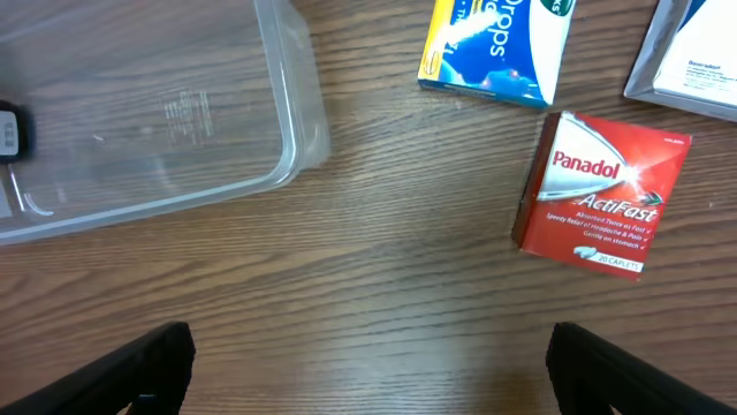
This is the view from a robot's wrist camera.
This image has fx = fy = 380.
> Which is it in the photo: is the blue box at (492, 57) up or down from the red box at (607, 165)?
A. down
B. up
B. up
> Pretend the robot grabs the blue box at (492, 57) and brings it to the red box at (607, 165). Does the gripper carry it left or right in the frame?
A. left
B. right
B. right
